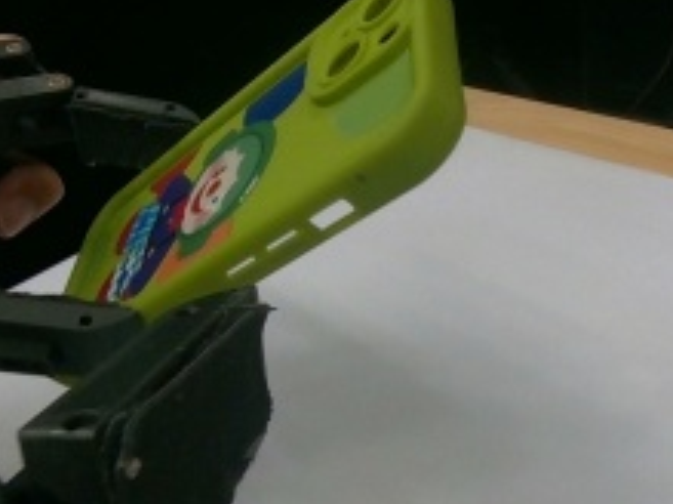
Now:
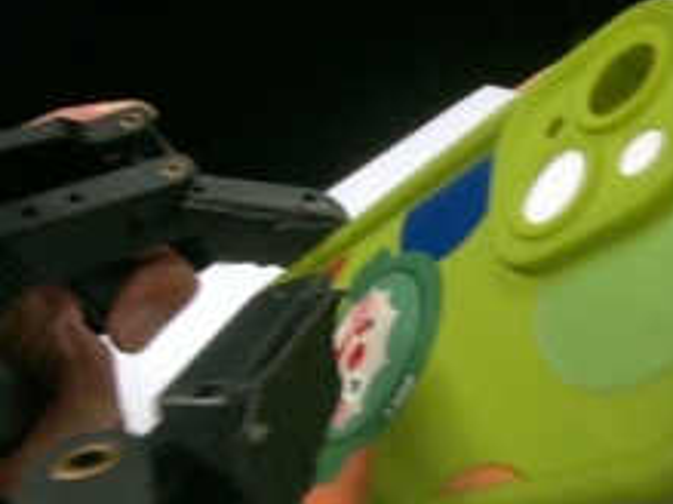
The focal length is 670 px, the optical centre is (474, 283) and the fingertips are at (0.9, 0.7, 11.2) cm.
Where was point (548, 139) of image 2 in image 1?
[342, 39]
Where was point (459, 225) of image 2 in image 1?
[286, 99]
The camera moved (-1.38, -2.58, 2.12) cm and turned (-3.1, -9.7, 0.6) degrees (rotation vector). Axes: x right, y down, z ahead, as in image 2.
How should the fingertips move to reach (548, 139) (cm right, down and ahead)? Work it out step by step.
Same point in image 1: (342, 39)
Lens distortion: small
Without the rotation = (342, 39) rotated by (3.1, 9.7, -0.6) degrees = (453, 3)
Parallax in y = 3 - 139 = -136 px
Pixels from centre = 3 - 283 = -280 px
Depth = (focal length * move down - pixels from centre * move ahead) / parallax = (670 * (-2.58) - (-280) * 2.12) / (-136) = (-1728.6 - (-593.6)) / (-136) = -1135 / (-136) = 8.3 cm
Right of the camera = (x - centre x) * depth / focal length = (548 - 474) * 8.3 / 670 = 0.9 cm
Down from the camera = (y - centre y) * depth / focal length = (139 - 283) * 8.3 / 670 = -1.8 cm
From the fingertips = (right, down, depth) - fingertips = (0.9, -1.8, 8.3) - (0.9, 0.7, 11.2) = (0.0, -2.5, -2.9) cm
Would closing now pinch that exact spot? no
